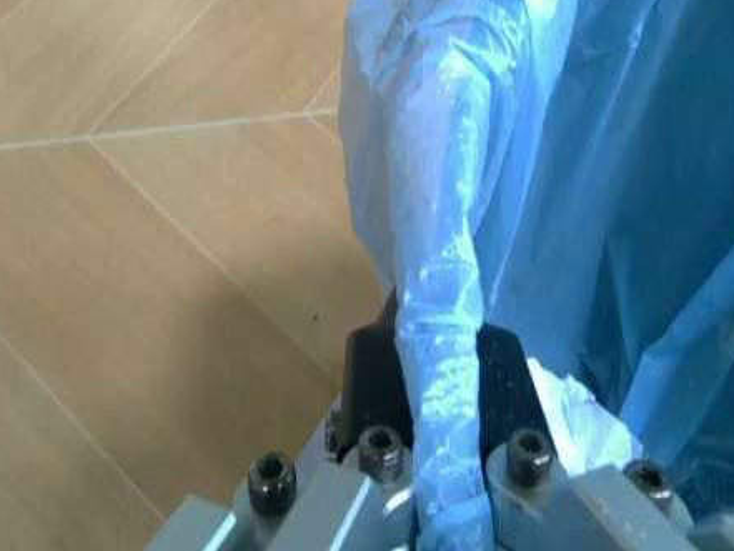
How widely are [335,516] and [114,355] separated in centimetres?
40.1

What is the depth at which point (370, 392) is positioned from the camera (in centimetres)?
10.8

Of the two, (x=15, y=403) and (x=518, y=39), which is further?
(x=15, y=403)

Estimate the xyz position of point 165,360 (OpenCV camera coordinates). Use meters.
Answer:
(-0.160, 0.051, 0.427)

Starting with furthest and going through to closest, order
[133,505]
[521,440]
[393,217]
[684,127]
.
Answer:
[133,505] → [684,127] → [393,217] → [521,440]

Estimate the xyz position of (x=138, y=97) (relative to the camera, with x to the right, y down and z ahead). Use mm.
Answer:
(-214, -125, 515)

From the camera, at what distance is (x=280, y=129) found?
0.512 m

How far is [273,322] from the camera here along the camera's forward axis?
1.454 feet

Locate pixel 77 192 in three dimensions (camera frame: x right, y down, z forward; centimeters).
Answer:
(-25.3, -5.4, 47.5)

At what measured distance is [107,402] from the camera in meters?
0.413

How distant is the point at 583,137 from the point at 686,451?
0.134m

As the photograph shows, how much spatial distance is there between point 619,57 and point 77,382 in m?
0.406

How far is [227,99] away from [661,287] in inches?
16.07

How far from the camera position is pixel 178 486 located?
0.393 m

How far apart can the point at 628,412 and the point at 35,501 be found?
0.397 metres

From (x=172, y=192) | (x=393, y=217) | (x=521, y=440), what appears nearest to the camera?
(x=521, y=440)

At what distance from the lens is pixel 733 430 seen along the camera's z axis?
23.9 centimetres

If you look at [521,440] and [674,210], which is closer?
[521,440]

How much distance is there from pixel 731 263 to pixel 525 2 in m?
0.158

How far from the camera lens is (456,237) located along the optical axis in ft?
0.340

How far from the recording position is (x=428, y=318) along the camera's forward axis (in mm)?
100

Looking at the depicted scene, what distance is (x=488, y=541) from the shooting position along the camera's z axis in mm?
88

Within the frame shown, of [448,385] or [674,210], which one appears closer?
[448,385]
